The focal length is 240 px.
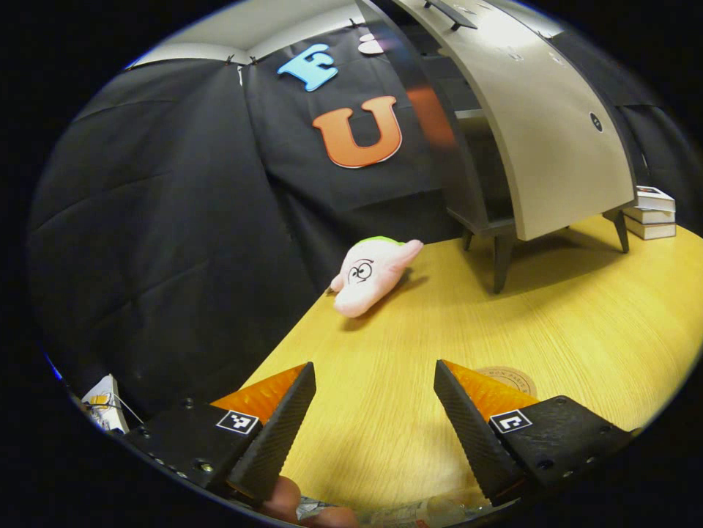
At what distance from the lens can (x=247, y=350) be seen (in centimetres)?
68.8

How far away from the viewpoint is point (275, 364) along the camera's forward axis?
1.090ft

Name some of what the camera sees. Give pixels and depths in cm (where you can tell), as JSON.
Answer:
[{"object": "wooden table", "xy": [573, 308], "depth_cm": 20.9}, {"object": "bottle", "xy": [427, 507]}, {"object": "cabinet", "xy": [569, 137]}, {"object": "round brown coaster", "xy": [511, 375], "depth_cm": 17.6}, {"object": "pink plush toy", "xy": [372, 273], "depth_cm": 42.4}]

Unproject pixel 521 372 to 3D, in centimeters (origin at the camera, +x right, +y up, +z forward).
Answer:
(17.7, -13.5, 17.1)

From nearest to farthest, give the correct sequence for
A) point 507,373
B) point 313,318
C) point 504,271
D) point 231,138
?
point 507,373, point 504,271, point 313,318, point 231,138

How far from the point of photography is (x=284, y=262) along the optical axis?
82.5 cm

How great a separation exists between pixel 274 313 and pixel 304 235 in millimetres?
342

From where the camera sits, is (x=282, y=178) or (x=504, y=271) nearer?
(x=504, y=271)

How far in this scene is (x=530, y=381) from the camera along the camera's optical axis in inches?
6.06

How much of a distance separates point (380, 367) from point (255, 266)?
0.619 m

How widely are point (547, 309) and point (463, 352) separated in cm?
15.1

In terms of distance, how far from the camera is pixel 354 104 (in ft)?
2.186

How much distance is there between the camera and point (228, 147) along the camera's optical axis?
0.676 meters

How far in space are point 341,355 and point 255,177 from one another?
0.765 metres

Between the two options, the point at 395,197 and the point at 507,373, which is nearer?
the point at 507,373

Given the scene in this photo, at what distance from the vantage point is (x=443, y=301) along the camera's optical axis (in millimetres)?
381

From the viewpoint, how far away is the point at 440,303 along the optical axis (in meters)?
0.379

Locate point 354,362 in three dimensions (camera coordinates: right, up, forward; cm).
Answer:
(0.0, -15.6, 29.7)
